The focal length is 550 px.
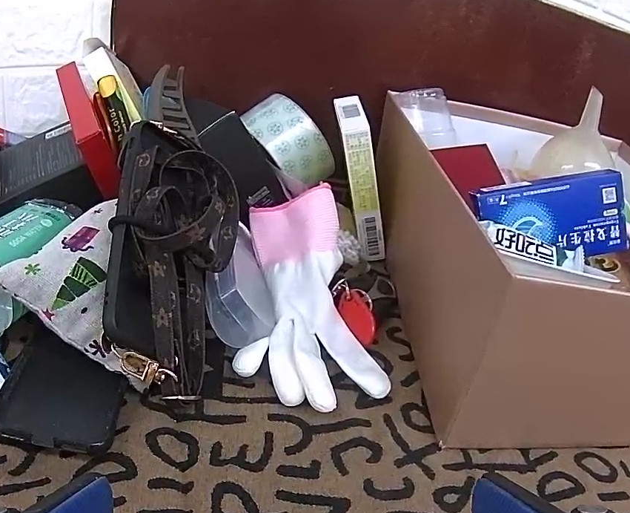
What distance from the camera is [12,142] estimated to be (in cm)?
48.5

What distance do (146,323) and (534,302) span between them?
0.642 ft

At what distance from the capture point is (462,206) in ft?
0.967

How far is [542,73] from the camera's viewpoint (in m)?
0.502

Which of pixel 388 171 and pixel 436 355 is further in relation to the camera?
pixel 388 171

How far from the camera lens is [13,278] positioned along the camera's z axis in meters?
0.271

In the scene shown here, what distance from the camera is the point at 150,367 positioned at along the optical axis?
0.912ft

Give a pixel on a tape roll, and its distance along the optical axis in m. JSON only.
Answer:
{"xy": [292, 138], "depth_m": 0.450}

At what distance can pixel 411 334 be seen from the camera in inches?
14.62

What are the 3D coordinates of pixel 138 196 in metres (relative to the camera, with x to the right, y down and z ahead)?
(-0.099, -0.036, 0.302)

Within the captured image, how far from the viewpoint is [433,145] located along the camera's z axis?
0.458 meters

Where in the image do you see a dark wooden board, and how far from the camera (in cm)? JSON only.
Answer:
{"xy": [429, 27], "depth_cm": 48.4}

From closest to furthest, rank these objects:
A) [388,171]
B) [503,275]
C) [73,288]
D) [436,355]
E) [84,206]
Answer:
[503,275] < [73,288] < [436,355] < [84,206] < [388,171]

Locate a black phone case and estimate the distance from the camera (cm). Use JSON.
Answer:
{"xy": [58, 402], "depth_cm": 26.7}

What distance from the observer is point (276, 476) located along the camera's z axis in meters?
0.261

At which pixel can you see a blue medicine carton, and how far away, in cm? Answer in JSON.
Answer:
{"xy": [551, 212], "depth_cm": 34.9}

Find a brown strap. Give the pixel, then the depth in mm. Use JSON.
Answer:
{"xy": [170, 220], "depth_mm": 312}

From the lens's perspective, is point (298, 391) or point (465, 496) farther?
point (298, 391)

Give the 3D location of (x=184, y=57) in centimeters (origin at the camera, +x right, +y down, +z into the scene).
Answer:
(-12.1, -19.2, 49.4)

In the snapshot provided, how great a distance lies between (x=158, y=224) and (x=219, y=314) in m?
0.065

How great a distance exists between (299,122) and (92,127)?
17.0 cm

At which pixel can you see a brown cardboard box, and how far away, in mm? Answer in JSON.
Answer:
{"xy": [577, 353], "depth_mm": 262}

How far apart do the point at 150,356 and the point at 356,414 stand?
0.120m
